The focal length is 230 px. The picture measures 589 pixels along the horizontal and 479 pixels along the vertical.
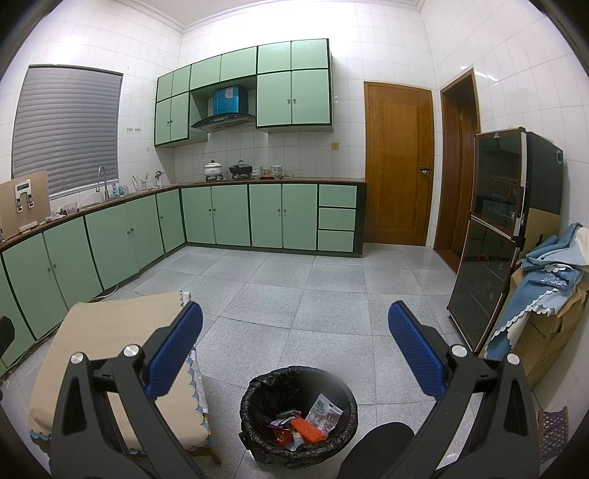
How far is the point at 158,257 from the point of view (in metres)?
2.119

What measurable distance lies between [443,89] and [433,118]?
420 mm

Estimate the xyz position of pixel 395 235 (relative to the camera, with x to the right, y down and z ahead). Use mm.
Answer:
(1224, -70, 2609)

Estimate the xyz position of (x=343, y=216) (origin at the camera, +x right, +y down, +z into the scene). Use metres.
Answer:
(0.449, -0.243, 2.149)

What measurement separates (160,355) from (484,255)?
1378mm

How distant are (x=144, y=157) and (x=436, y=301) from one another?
3.478m

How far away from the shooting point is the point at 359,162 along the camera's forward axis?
7.997 feet

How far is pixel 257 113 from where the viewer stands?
6.759 ft

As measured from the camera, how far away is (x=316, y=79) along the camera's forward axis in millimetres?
1840

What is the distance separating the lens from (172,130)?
7.487ft

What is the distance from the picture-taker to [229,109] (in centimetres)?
222.0

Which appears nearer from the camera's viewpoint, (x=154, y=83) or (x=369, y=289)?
(x=369, y=289)

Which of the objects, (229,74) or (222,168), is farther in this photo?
(222,168)

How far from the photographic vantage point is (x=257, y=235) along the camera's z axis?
94.15 inches

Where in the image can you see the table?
(107, 328)

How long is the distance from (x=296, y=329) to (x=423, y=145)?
2428 mm

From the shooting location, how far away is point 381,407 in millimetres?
723
